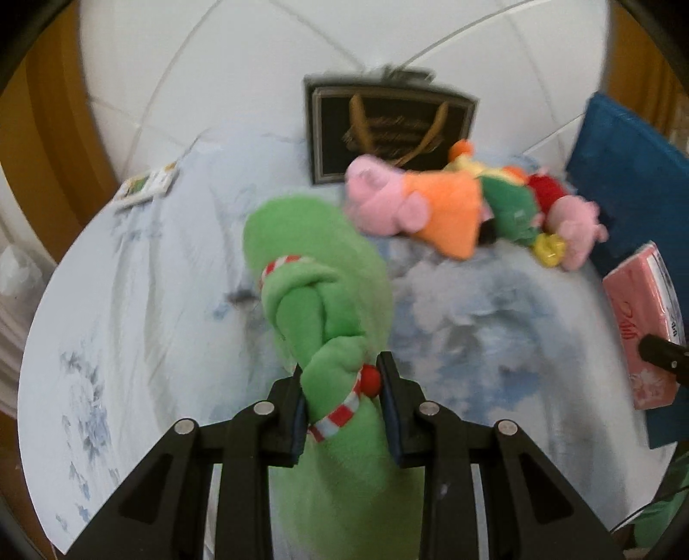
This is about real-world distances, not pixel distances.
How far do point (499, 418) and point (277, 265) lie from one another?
9.63 inches

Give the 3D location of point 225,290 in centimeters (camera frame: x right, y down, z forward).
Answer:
(-13.7, -0.1, 28.8)

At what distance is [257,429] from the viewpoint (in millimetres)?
66

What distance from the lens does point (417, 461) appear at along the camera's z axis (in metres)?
0.063

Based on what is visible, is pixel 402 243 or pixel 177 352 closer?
pixel 177 352

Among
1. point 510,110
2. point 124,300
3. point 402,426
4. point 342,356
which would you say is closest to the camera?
point 402,426

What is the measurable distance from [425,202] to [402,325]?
0.147 meters

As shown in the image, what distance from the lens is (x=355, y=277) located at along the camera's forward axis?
0.134 m

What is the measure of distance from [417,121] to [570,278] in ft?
1.161

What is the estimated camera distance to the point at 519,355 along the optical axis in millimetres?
244

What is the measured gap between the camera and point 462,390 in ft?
0.739

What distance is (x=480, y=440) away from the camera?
63 millimetres

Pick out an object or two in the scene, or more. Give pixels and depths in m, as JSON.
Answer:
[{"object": "round table", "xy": [129, 328], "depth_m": 0.251}, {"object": "black gift bag", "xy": [388, 129], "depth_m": 0.350}, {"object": "green plush toy", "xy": [319, 267], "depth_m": 0.119}, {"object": "small card", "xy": [147, 190], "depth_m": 0.399}]

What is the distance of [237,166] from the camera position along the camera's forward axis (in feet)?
1.546

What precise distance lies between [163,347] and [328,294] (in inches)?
9.48

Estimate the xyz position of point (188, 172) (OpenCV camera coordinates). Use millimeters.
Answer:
(-343, -263, 474)

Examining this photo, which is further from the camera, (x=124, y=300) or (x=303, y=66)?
(x=303, y=66)

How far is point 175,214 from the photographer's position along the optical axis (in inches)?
14.96
